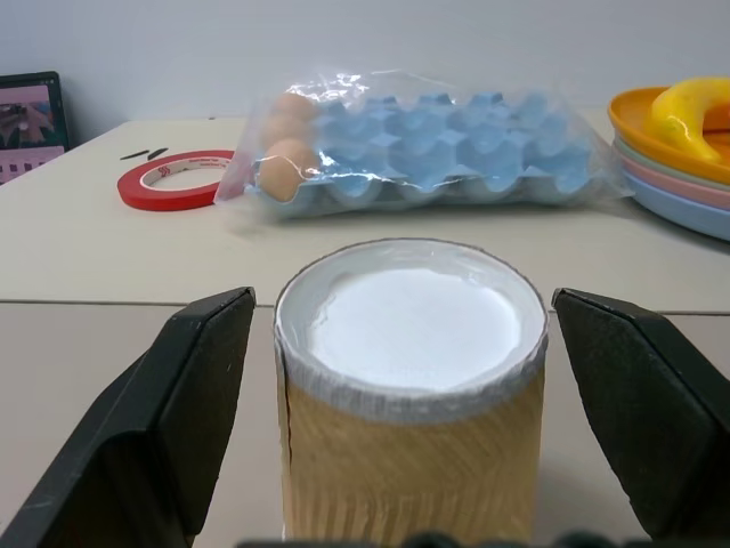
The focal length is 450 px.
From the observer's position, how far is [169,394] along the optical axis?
6.2 centimetres

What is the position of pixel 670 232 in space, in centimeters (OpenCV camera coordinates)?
(19.5, -2.8, 28.5)

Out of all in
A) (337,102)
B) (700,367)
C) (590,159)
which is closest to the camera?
(700,367)

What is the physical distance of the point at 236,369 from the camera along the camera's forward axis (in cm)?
9.1

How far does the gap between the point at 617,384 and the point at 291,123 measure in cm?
33.0

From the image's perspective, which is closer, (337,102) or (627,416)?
(627,416)

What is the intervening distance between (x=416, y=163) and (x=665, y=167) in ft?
0.492

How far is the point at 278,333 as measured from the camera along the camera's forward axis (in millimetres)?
84

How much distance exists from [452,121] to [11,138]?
2.032 ft

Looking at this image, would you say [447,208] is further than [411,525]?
Yes

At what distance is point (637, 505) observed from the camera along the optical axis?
0.071 m

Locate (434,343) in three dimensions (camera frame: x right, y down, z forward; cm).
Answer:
(1.2, 1.2, 8.2)

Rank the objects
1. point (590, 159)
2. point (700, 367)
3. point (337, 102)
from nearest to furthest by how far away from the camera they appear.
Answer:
point (700, 367) < point (590, 159) < point (337, 102)

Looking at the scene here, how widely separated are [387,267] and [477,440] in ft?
0.139

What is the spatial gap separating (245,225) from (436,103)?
0.205m

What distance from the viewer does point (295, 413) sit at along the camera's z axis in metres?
0.082

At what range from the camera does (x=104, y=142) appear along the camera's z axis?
1.780 feet

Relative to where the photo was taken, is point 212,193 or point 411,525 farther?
point 212,193

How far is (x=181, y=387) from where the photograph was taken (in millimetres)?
64

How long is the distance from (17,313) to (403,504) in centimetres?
24.9

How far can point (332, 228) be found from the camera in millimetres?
305

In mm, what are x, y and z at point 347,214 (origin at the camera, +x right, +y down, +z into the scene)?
(-13, -44, 322)

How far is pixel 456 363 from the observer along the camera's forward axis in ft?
0.252
